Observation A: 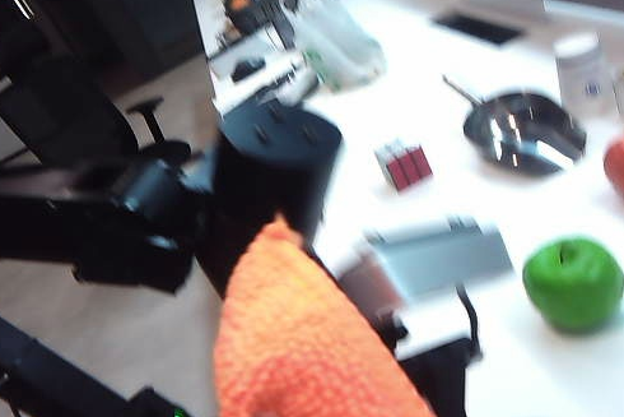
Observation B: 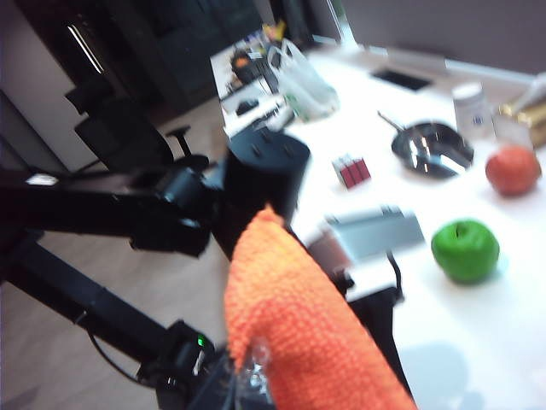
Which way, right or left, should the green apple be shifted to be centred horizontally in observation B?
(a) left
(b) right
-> a
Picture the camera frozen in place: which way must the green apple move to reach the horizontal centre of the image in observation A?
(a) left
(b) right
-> a
